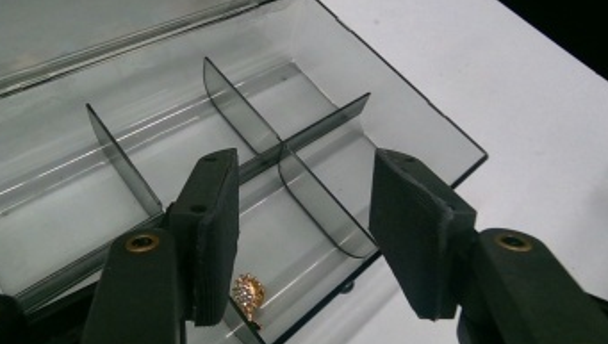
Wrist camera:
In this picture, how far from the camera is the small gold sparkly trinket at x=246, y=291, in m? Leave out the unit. 0.145
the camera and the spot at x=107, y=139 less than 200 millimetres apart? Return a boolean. true
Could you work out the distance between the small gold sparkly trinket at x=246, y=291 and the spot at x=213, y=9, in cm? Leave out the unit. 12.4
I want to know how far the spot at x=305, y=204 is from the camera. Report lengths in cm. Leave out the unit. 17.8
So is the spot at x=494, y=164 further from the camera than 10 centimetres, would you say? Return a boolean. true
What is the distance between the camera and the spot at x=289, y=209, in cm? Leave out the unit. 17.9
